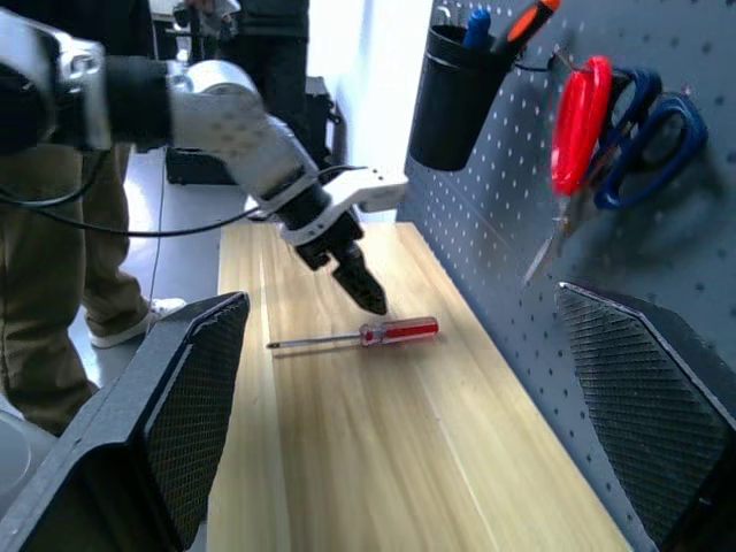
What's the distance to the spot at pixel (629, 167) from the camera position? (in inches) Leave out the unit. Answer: 10.9
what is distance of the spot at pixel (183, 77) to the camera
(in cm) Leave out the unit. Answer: 31.0
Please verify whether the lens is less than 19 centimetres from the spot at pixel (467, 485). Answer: No.
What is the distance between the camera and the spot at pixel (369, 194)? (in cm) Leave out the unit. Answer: 39.9
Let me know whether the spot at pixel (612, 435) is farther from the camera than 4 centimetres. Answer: Yes.
